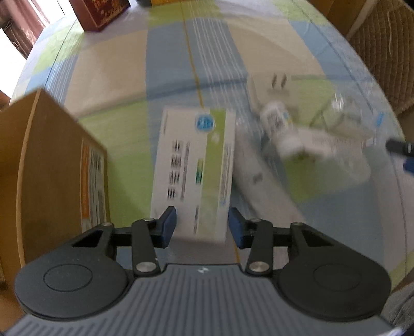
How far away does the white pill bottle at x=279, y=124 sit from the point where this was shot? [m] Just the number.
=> 0.154
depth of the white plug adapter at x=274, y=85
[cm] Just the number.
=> 20.5
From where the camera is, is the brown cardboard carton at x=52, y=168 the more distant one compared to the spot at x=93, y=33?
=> no
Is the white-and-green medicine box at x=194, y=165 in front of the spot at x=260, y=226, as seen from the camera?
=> no
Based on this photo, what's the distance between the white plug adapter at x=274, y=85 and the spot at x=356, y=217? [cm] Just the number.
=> 20.1
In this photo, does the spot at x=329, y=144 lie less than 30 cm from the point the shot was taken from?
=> yes
